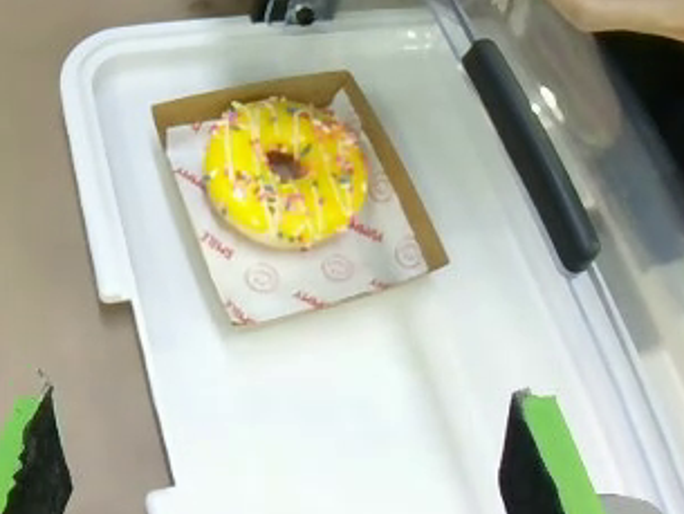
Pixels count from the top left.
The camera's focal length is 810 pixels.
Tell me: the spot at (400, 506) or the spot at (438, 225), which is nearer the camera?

spot at (400, 506)

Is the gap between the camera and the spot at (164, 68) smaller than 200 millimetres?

no

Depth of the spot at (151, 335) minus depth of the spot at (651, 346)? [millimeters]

-70

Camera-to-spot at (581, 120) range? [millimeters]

545

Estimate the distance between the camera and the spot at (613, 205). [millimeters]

515

